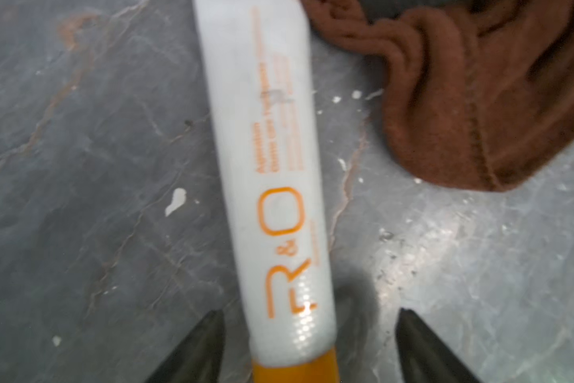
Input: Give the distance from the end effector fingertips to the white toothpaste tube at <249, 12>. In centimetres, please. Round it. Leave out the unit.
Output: 11
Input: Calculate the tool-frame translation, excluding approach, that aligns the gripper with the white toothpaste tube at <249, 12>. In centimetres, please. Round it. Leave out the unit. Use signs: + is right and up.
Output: [-2, 9]
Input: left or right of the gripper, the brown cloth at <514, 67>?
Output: right
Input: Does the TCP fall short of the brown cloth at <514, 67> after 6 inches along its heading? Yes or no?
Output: No.
